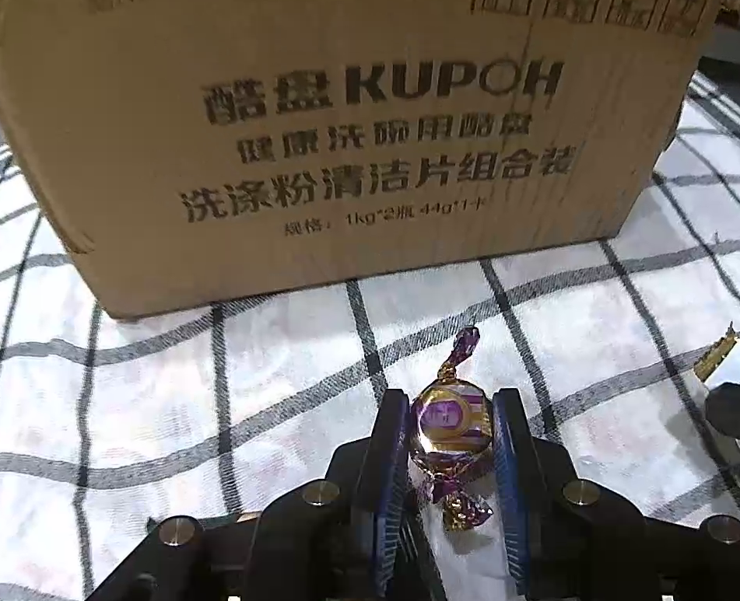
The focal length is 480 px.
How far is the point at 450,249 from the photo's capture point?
0.186 m

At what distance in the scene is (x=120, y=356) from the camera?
0.174 meters

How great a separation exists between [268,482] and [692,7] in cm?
20.5

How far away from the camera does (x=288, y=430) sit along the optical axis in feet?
0.513

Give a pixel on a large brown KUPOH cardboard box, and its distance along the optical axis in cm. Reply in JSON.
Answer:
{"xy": [362, 89], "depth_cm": 12.0}

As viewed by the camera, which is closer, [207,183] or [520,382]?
[207,183]

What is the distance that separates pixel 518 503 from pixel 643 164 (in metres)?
0.149

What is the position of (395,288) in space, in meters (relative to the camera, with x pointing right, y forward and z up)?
(0.010, 0.190, 0.005)

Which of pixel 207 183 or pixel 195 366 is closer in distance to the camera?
pixel 207 183

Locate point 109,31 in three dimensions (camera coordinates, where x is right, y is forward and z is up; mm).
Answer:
(-66, 90, 62)

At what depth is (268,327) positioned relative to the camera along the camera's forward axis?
0.594 feet

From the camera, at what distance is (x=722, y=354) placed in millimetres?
121

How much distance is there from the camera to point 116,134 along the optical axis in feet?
0.375

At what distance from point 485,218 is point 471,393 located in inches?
3.06

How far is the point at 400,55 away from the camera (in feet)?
0.370

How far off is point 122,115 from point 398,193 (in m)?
0.091

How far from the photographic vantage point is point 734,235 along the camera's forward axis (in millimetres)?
204

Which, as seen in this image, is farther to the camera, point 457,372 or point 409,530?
point 457,372
